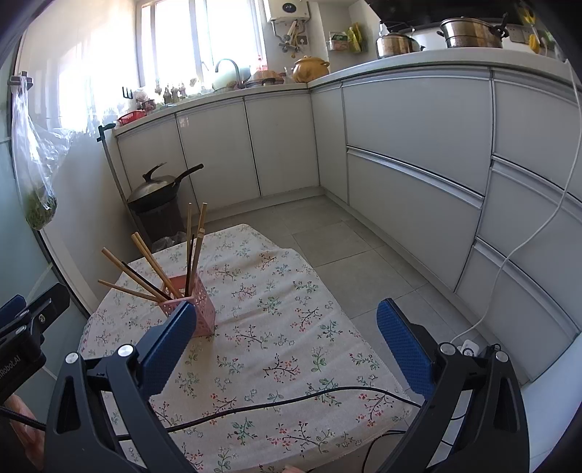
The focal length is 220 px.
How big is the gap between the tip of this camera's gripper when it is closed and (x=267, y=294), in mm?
325

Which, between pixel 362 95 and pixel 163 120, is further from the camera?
pixel 163 120

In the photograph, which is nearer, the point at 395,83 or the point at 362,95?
the point at 395,83

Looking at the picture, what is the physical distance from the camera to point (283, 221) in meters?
1.291

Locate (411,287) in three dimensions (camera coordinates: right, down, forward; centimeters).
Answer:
(45.6, 17.1, 72.3)

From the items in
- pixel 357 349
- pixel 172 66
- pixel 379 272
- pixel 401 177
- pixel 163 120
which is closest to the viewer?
pixel 357 349

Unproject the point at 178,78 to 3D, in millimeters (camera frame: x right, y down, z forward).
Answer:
(-881, -1318, 1309)

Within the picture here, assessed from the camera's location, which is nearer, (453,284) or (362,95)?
(453,284)

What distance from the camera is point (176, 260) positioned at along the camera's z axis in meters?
0.584

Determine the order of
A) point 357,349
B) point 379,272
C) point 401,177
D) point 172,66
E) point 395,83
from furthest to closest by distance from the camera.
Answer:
point 172,66 → point 379,272 → point 401,177 → point 395,83 → point 357,349

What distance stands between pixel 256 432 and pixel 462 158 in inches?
27.79

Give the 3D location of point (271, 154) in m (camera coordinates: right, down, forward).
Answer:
(-0.092, -0.521, 1.284)

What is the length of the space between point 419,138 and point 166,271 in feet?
2.721

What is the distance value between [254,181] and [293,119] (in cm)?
45.4

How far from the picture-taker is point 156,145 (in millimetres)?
1046

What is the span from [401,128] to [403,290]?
56.2 centimetres

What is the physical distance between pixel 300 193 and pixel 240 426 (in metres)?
1.379

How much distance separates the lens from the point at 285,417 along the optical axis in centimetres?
23.4

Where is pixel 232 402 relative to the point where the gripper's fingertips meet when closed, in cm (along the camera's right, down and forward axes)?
(-8.1, 20.0, 13.0)

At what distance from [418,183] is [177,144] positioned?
1.204 meters

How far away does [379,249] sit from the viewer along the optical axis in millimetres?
943

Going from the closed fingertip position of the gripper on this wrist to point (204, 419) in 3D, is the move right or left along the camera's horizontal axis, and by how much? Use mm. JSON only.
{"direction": "left", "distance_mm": 112}

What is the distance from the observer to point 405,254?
0.836 metres

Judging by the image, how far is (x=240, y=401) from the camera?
0.261 metres

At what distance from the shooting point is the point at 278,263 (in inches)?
20.97

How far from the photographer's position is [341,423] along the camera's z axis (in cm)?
21.4

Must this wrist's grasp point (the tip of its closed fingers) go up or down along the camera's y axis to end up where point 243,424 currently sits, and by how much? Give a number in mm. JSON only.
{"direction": "down", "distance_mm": 216}
